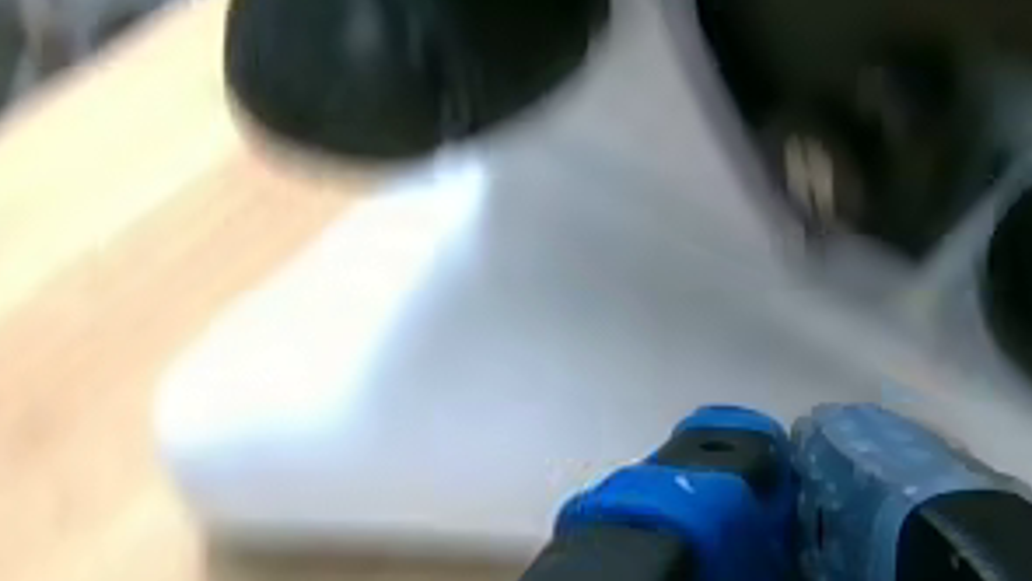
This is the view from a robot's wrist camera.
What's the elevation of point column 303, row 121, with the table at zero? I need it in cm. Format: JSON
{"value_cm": 12.6}
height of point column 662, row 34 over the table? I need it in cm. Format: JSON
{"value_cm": 11.5}
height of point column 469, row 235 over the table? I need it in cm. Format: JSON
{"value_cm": 6.3}
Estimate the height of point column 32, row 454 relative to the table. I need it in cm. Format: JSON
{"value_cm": 0.0}
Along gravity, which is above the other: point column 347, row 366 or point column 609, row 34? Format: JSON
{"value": "point column 609, row 34"}
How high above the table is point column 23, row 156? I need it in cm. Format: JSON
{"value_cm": 0.0}
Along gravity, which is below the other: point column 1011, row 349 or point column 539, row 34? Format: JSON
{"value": "point column 1011, row 349"}
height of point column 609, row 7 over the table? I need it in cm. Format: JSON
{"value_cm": 11.8}
